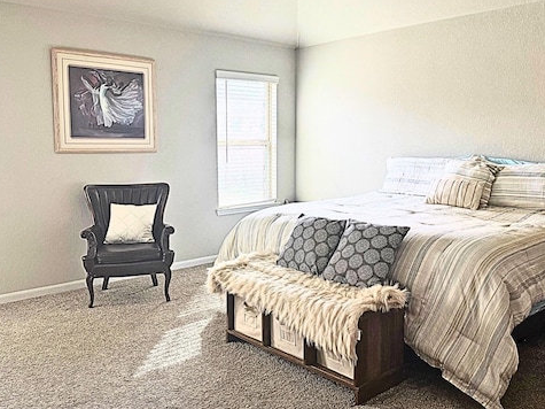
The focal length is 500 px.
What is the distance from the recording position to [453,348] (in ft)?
8.54

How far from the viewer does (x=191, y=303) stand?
13.2ft

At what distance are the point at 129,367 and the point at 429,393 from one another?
5.40 feet

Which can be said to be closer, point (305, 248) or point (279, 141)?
point (305, 248)

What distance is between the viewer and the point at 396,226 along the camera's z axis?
2.91 meters

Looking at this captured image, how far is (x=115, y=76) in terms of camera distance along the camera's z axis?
451 centimetres

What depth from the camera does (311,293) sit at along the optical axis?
2.72m

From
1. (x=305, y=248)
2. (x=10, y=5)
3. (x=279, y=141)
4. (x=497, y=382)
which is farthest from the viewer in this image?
(x=279, y=141)

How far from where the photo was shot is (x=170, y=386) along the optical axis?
268 centimetres

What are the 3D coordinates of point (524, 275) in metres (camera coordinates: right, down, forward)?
(1.32, 0.37, 2.74)

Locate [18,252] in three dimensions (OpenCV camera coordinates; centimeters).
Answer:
(-211, 40, 409)

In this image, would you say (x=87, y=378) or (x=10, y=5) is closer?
(x=87, y=378)

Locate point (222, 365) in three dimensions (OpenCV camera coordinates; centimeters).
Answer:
(-29, 93, 293)

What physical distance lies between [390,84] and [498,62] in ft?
3.52

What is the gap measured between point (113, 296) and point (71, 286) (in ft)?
1.69

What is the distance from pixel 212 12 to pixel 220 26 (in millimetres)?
336

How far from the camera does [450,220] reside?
11.2 ft

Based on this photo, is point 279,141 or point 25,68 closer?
point 25,68

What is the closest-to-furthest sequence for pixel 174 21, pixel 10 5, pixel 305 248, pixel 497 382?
pixel 497 382 → pixel 305 248 → pixel 10 5 → pixel 174 21

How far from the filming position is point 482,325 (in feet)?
8.30

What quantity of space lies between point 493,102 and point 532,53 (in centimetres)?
48

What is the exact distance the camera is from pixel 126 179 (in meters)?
4.72

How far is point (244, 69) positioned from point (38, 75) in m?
2.24
